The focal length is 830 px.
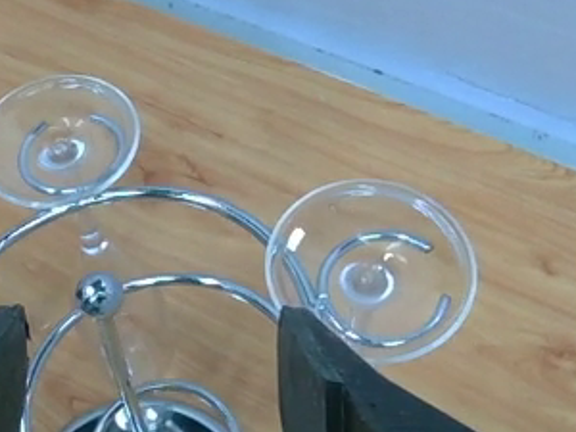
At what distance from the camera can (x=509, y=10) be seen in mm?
597

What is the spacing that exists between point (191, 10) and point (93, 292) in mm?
520

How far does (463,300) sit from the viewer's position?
0.567m

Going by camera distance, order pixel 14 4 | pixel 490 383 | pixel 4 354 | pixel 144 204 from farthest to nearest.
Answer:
pixel 14 4
pixel 144 204
pixel 490 383
pixel 4 354

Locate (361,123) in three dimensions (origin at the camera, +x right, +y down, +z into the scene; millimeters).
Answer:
(54, -71, 653)

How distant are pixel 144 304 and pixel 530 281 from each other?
264mm

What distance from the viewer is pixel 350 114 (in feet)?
2.156

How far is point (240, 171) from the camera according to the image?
623 mm

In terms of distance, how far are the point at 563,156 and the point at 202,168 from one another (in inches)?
10.62

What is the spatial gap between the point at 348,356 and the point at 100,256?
0.479m

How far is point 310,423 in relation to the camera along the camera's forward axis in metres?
0.109

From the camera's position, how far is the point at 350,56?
0.700 m

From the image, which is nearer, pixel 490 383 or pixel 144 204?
pixel 490 383

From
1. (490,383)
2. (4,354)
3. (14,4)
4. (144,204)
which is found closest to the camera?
(4,354)

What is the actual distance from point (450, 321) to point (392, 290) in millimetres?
43

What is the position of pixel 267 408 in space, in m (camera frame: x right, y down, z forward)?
(-0.015, 0.122, 0.527)

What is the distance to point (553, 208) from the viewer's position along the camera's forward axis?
619 millimetres

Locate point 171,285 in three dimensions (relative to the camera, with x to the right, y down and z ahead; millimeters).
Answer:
(-82, 48, 569)

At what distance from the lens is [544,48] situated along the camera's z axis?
0.610 m

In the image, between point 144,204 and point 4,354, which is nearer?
point 4,354

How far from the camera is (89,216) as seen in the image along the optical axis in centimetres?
59.3

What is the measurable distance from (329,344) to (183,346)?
1.425 ft

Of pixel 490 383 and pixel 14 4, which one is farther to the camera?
pixel 14 4
